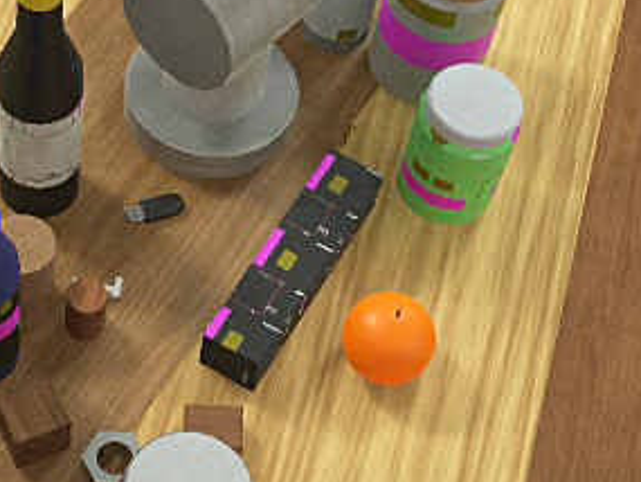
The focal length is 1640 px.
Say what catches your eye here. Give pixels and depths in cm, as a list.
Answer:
- block [32, 422]: 106.0 cm
- cylinder [86, 309]: 111.0 cm
- box [291, 271]: 115.4 cm

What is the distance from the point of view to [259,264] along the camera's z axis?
115.3cm

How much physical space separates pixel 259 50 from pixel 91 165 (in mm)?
173

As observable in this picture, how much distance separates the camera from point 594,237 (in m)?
2.15

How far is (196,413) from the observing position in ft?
3.62

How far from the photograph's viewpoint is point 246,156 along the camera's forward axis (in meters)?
1.22

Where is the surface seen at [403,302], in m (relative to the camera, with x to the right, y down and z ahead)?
(0.056, 0.042, 1.133)

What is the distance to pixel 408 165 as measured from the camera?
4.000 ft

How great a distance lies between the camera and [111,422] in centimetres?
111.2

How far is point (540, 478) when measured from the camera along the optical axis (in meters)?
1.95

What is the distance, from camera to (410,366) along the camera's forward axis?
44.30 inches

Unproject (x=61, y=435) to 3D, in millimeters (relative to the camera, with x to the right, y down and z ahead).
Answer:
(-171, 129, 1074)
